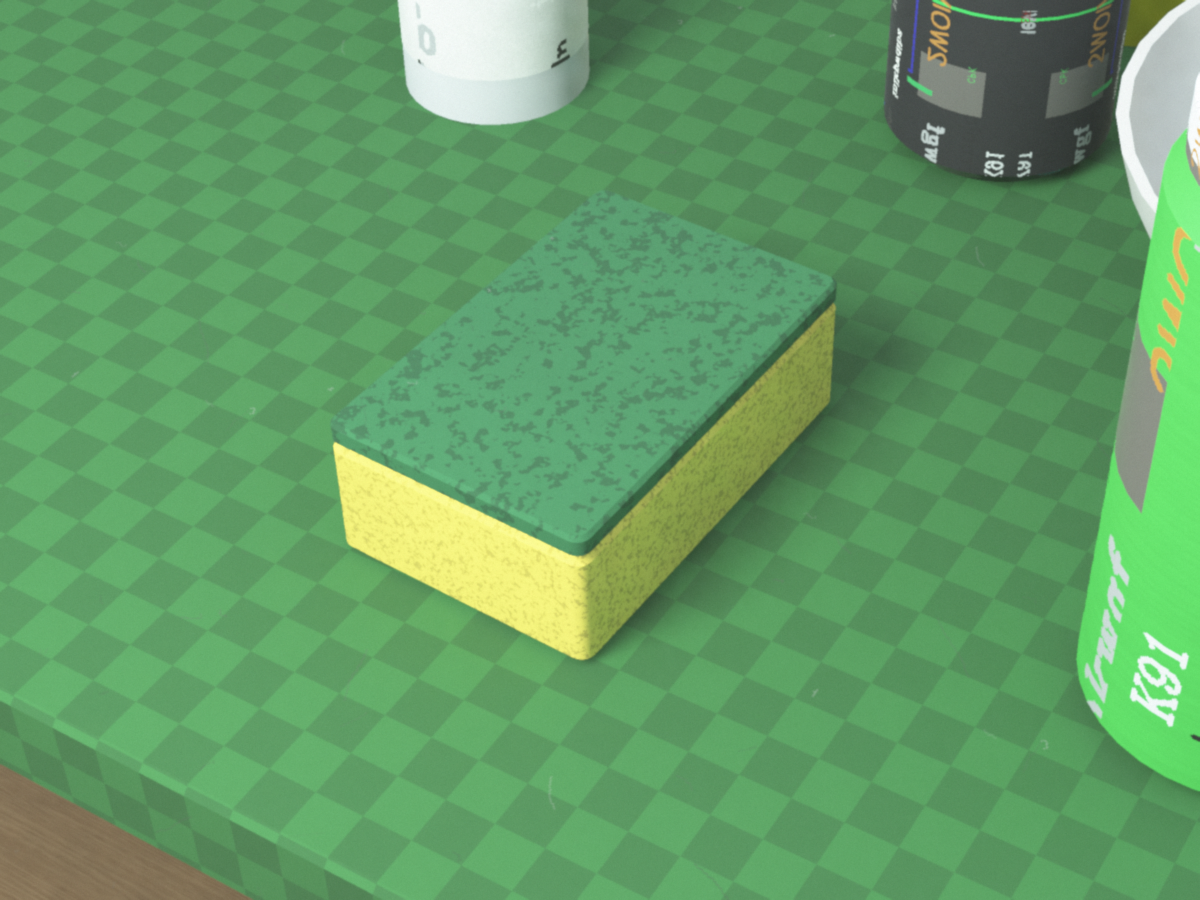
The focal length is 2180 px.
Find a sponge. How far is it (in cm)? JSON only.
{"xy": [586, 419], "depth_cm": 48.1}
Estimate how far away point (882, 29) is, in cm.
67.2
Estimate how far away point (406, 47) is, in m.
0.640
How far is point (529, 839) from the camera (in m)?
0.445
